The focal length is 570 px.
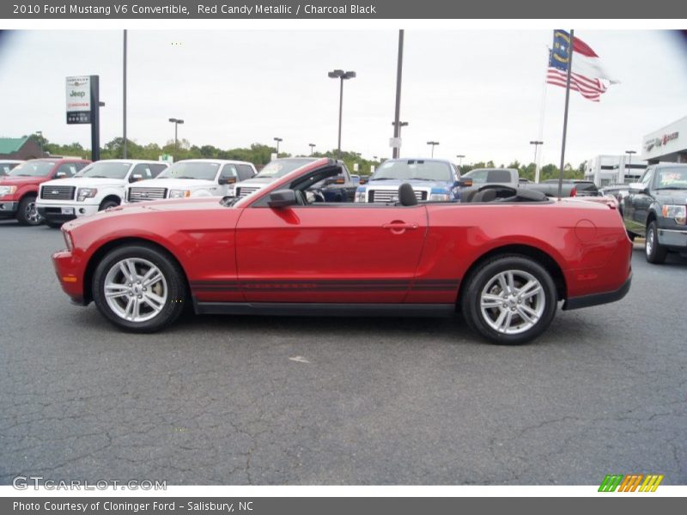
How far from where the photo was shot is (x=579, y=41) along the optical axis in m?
21.6

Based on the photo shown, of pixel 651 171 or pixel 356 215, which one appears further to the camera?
pixel 651 171

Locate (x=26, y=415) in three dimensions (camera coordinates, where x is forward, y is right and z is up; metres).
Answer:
(3.24, -1.79, -0.89)

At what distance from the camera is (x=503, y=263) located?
4562 millimetres

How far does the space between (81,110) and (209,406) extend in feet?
80.6

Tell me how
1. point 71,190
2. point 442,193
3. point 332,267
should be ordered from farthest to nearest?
point 71,190, point 442,193, point 332,267

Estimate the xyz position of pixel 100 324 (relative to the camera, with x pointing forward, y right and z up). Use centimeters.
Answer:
(506, -215, -60)

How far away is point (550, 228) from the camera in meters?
4.59

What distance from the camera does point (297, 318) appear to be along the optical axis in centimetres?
534

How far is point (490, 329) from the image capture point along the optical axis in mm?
4586

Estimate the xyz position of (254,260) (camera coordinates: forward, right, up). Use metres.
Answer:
(4.63, -0.72, -0.02)

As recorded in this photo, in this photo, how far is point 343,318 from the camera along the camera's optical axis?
543cm

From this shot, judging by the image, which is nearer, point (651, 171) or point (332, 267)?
point (332, 267)

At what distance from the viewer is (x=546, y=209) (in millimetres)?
4672

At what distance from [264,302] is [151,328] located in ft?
3.16

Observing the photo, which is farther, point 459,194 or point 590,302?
point 459,194

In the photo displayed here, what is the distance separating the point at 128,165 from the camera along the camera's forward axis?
14.7m

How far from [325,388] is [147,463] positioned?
1267 millimetres

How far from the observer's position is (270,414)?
130 inches

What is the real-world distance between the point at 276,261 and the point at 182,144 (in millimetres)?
77445

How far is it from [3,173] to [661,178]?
19.4 m

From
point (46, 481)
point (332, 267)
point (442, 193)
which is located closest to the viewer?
point (46, 481)

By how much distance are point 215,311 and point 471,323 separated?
2.09m
